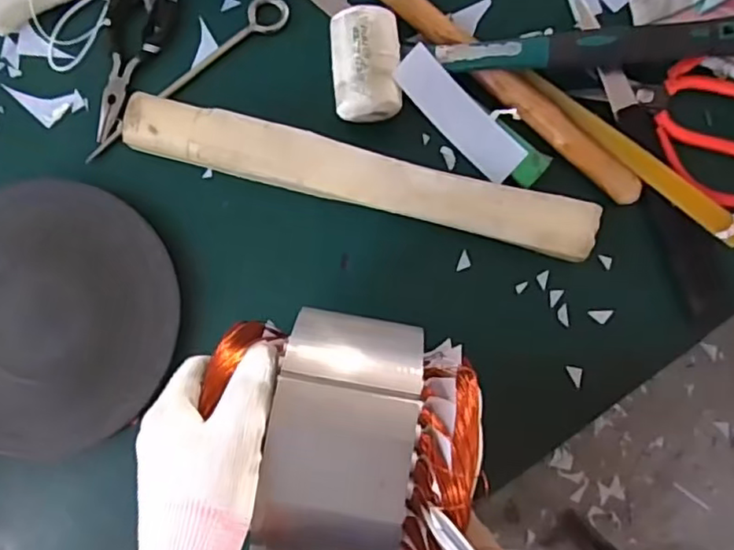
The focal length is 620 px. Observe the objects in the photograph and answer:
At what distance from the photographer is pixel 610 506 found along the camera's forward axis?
3.702 feet

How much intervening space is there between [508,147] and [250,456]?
280 mm

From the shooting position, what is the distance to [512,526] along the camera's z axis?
111.4cm

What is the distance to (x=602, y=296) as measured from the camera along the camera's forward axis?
0.454 metres

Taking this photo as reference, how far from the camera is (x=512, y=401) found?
455mm

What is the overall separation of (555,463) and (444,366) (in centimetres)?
88.6

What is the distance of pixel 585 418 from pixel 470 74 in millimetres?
258

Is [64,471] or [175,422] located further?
[64,471]

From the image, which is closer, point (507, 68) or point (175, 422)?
point (175, 422)

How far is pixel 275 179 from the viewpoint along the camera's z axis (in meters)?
0.431

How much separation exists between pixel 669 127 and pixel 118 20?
1.362 feet

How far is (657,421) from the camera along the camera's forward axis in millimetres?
1143

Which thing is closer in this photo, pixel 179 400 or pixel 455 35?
pixel 179 400

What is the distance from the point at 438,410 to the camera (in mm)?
327

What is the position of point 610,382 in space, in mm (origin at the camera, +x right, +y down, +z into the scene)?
(171, 76, 447)

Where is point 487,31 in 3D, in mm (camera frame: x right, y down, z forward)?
(90, -184, 473)

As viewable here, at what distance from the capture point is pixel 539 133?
0.449 m

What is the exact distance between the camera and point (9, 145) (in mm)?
461

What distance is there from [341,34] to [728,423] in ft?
3.439

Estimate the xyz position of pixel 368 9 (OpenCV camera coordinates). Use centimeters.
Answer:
(0.1, -18.0, 42.2)

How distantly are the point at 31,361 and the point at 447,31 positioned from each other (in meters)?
0.381
